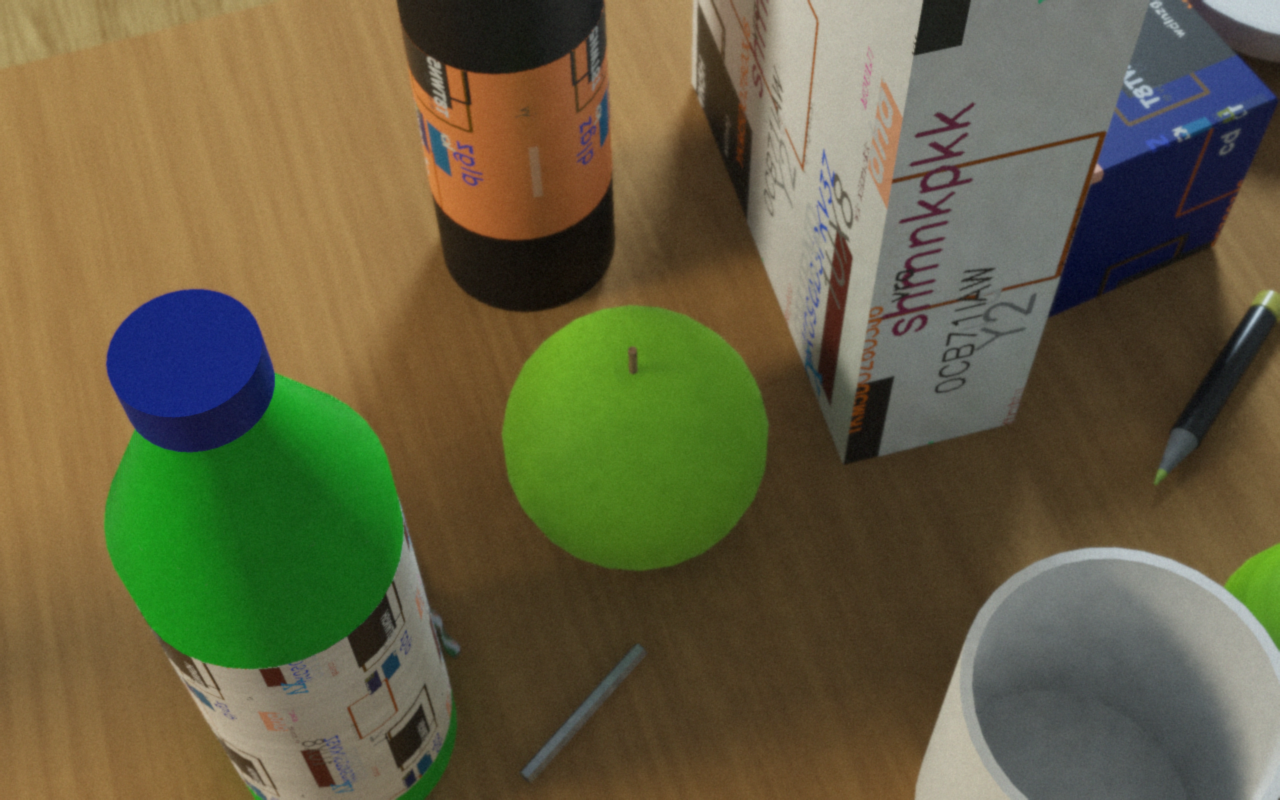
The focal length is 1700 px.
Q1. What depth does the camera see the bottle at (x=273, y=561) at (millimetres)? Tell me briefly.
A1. The bottle at (x=273, y=561) sits about 355mm away.

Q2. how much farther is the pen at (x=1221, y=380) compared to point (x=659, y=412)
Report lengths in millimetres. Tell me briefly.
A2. Approximately 74mm.

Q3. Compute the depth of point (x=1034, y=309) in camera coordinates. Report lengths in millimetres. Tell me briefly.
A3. The depth is 491mm.

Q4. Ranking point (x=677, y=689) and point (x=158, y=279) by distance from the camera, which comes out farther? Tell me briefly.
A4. It's point (x=158, y=279).

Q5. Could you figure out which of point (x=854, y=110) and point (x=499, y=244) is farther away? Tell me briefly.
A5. I think point (x=499, y=244).

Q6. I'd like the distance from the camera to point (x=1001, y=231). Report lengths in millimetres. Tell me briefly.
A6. About 452mm.

